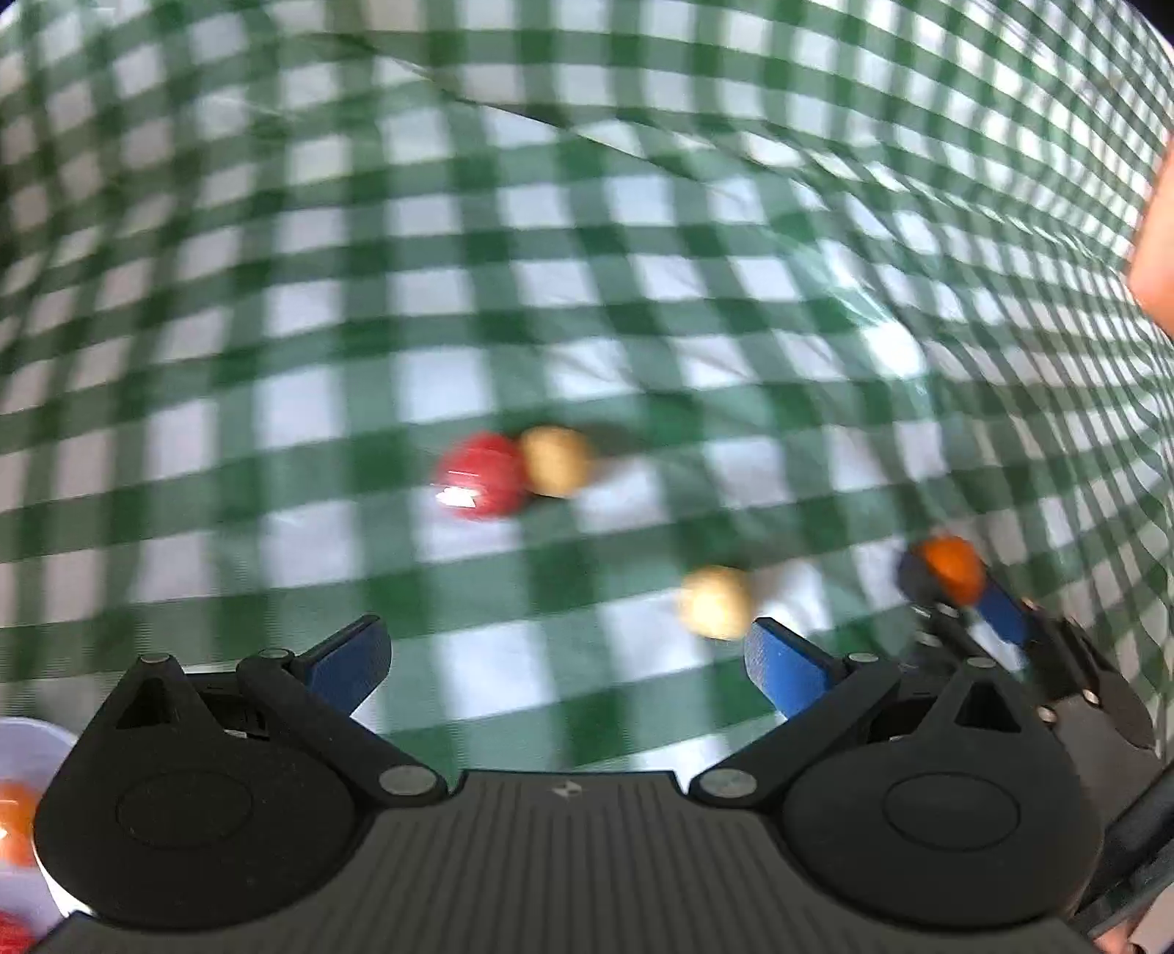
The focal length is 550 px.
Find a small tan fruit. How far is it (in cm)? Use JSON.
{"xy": [715, 604], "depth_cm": 19.2}
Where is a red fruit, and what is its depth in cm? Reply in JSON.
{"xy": [483, 472], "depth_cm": 18.7}
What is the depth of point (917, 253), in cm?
30.8
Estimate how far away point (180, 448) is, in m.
0.187
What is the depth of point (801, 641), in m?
0.115
